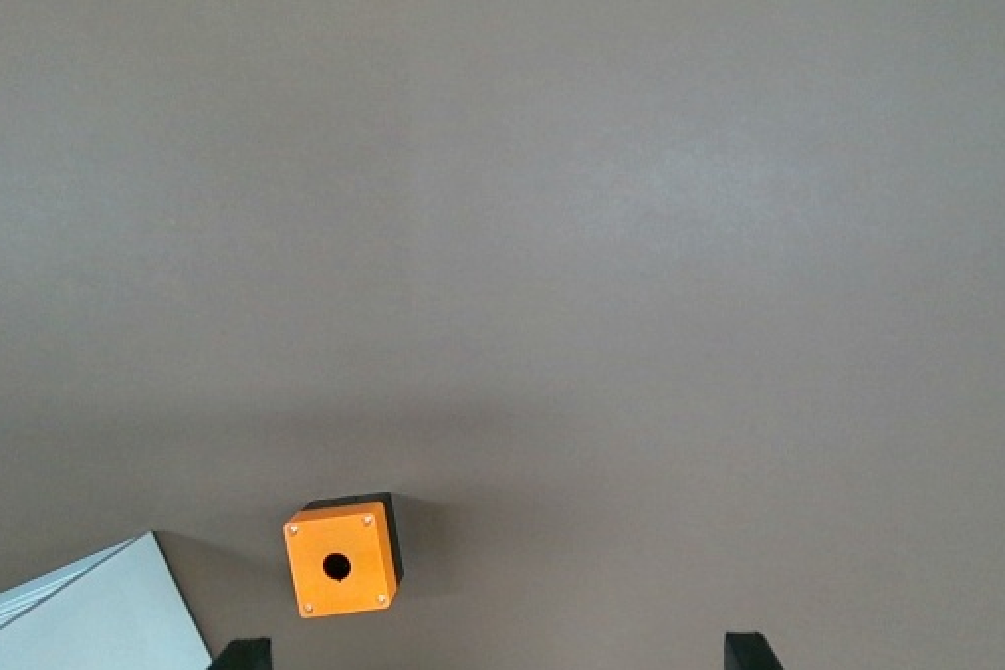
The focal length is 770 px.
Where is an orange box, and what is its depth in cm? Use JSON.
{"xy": [339, 542], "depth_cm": 59.1}
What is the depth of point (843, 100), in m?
0.604
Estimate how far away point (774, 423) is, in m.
0.638
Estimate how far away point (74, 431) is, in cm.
64.9
